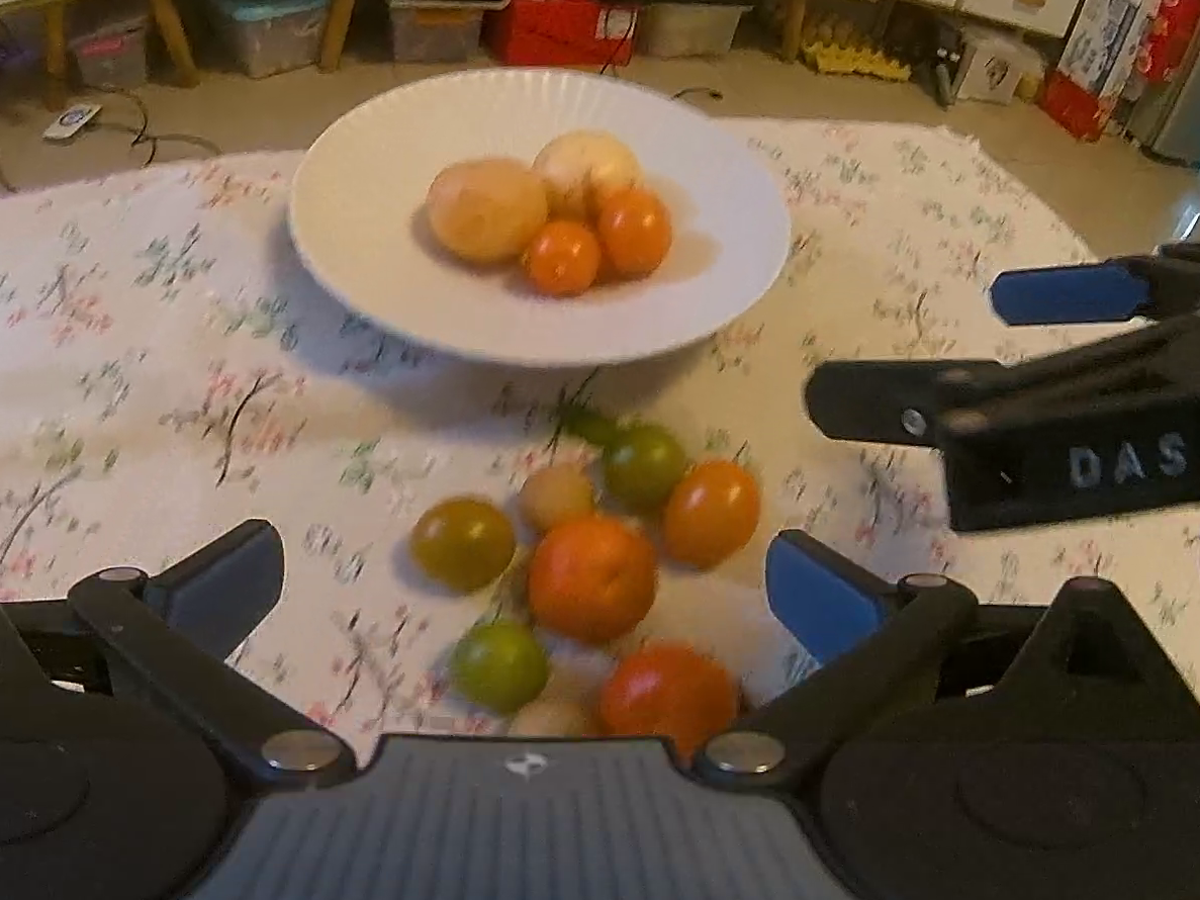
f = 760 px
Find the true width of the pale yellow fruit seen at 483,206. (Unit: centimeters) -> 4.9 cm.
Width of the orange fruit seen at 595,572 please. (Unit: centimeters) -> 3.8 cm.
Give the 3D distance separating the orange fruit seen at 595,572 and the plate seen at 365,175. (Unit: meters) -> 0.207 m.
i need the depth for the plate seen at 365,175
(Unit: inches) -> 12.8 in.
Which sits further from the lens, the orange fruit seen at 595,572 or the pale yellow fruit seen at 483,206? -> The pale yellow fruit.
